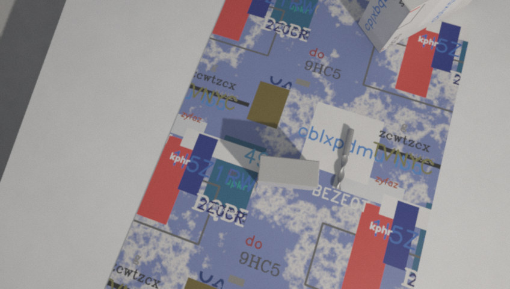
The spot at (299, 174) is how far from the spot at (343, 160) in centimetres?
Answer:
approximately 6.4 centimeters
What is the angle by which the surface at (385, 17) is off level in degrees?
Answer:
approximately 90 degrees
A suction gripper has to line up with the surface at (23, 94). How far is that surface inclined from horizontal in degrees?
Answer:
approximately 90 degrees
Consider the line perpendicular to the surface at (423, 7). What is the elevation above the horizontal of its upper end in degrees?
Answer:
approximately 1 degree
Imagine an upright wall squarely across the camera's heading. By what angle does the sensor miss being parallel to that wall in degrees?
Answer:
approximately 78 degrees
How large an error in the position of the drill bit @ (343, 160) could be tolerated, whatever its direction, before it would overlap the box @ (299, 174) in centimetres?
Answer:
approximately 2.3 centimeters
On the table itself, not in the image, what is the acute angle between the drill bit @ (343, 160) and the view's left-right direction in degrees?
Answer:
approximately 74 degrees
